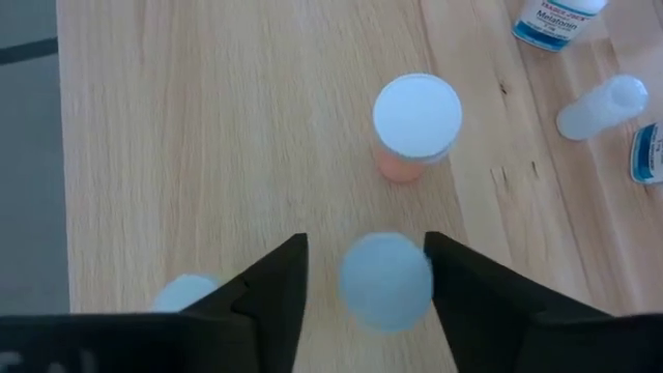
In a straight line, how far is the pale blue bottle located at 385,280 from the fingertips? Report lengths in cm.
1.8 cm
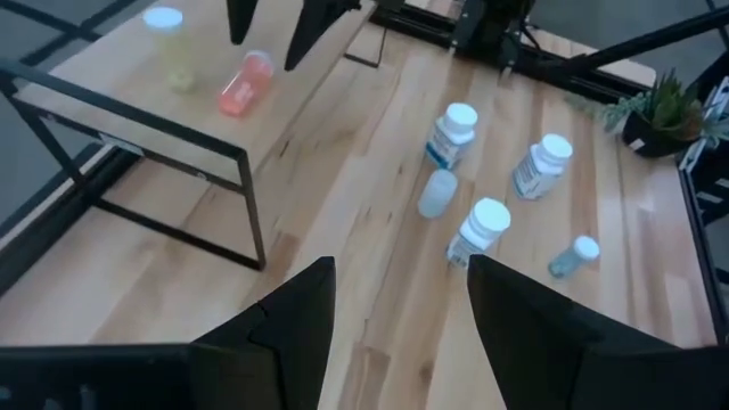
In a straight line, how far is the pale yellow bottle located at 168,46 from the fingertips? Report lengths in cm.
27.6 cm
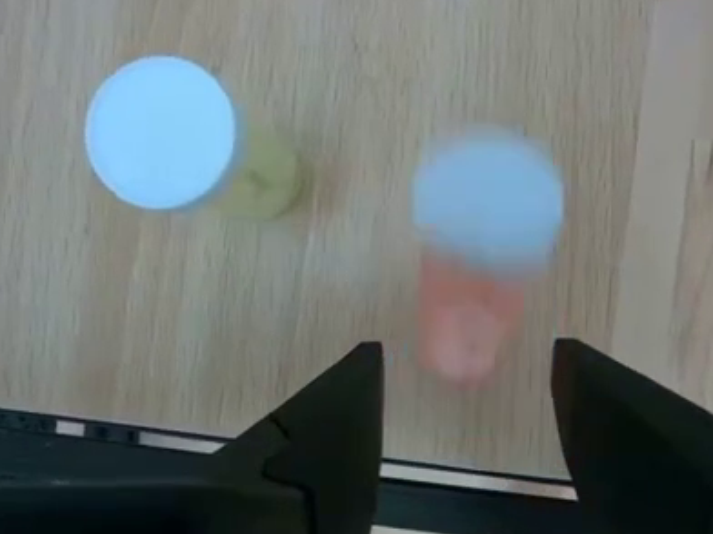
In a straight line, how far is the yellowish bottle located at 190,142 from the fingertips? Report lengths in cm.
6.3 cm
